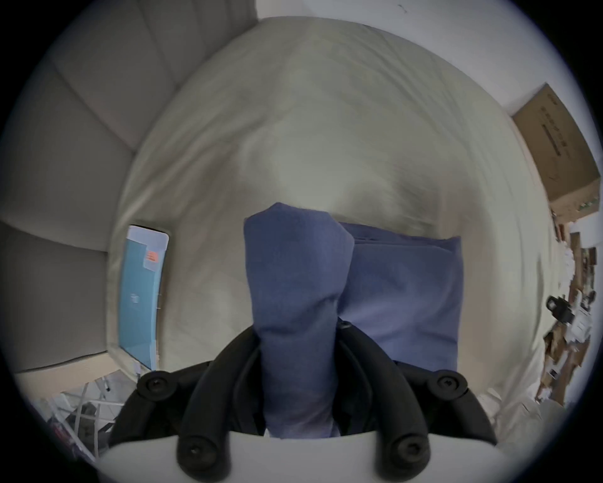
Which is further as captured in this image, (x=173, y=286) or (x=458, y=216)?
(x=458, y=216)

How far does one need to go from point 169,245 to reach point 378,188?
0.804 ft

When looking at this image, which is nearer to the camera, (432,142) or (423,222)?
(423,222)

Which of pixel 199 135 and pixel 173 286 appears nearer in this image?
pixel 173 286

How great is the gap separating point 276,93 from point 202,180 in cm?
17.5

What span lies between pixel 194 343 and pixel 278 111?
0.30 m

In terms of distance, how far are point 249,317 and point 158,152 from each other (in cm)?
27.1

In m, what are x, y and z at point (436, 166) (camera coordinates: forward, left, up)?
(0.193, -0.192, 0.108)

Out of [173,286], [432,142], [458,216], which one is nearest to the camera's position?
[173,286]

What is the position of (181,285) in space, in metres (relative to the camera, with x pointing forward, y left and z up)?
(0.159, 0.128, -0.046)

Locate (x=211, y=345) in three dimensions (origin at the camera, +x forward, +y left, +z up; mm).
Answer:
(148, 92, -106)

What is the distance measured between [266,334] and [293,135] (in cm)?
21.0

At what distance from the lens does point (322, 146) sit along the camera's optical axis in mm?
191

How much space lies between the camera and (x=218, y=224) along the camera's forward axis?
0.17 m

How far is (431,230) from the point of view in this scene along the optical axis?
176mm

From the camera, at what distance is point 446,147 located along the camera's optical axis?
0.20 metres

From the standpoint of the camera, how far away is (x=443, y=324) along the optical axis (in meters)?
0.15

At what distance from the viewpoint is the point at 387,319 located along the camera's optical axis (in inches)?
6.00

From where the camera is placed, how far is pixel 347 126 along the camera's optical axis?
198 millimetres

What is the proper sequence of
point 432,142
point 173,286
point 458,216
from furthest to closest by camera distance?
point 432,142
point 458,216
point 173,286

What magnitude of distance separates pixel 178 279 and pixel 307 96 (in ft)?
0.97

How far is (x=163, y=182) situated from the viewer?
181mm

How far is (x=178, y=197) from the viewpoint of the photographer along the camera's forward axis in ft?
0.58
